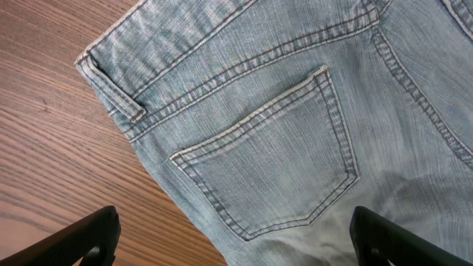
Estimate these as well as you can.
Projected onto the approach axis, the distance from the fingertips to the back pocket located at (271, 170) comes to 10 cm.
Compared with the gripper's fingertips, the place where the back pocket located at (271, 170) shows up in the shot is higher.
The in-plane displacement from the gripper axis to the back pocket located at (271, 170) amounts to 3 cm right and 5 cm down.
